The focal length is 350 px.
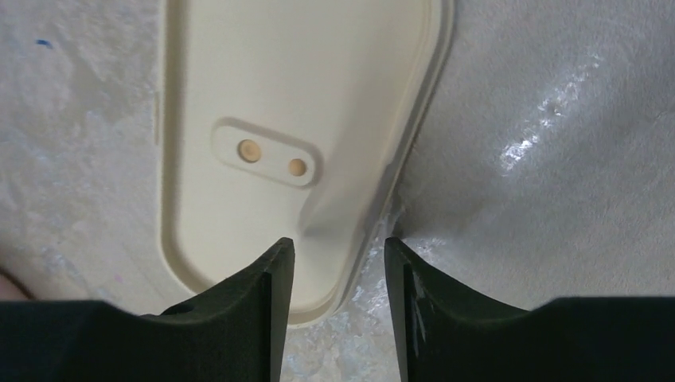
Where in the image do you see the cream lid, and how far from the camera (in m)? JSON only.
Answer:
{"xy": [239, 79], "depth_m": 0.135}

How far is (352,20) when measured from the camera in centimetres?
12.1

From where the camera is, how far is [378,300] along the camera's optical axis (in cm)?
17.2

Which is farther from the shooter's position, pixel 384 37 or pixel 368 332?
pixel 368 332

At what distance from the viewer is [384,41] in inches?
4.80

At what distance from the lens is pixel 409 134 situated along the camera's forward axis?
0.440ft

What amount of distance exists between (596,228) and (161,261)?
8.41 inches

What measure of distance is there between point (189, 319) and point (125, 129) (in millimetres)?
135

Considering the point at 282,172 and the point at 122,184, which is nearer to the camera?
the point at 282,172

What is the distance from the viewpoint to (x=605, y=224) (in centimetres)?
13.2

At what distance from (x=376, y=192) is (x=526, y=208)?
6.0 centimetres

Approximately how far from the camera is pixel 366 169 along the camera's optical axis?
143mm

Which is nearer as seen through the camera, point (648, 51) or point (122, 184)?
point (648, 51)

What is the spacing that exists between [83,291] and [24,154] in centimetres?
9.4

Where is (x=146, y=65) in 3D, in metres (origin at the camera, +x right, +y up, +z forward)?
(-0.085, 0.056, 0.147)

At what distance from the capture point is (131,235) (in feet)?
0.631

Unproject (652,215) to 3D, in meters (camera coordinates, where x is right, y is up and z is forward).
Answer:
(0.114, -0.007, 0.127)

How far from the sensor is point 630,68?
0.110 metres
